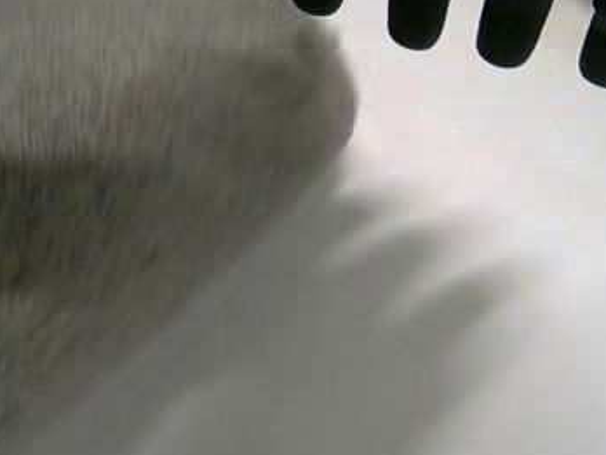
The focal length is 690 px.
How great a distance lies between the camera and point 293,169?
234 mm

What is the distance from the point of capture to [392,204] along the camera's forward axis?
239 mm

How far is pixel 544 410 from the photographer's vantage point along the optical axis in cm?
19.0

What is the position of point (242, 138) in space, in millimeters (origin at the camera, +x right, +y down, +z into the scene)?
(-20, -30, 236)

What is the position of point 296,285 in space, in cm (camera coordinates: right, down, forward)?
(-0.2, 1.6, 19.2)

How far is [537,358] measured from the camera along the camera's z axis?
206mm

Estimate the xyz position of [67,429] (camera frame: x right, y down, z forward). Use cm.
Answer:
(-4.8, 4.1, 13.6)

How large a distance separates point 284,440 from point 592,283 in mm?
151

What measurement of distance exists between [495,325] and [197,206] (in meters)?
0.097

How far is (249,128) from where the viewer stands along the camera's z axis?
0.242 m

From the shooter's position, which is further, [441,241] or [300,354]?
[441,241]

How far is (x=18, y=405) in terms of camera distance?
136 millimetres

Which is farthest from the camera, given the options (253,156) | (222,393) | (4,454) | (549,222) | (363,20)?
(363,20)

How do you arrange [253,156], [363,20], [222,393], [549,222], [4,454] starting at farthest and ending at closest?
[363,20] → [549,222] → [253,156] → [222,393] → [4,454]

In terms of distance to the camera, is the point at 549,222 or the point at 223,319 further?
the point at 549,222

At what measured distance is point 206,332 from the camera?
6.60 inches

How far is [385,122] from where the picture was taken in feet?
0.931

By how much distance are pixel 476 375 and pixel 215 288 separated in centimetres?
7.7

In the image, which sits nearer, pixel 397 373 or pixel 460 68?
pixel 397 373

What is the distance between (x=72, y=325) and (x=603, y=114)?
0.340 m

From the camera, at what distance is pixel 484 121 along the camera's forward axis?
0.323 metres

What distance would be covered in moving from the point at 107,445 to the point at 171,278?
0.052 m

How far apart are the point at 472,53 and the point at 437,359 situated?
24.3 cm
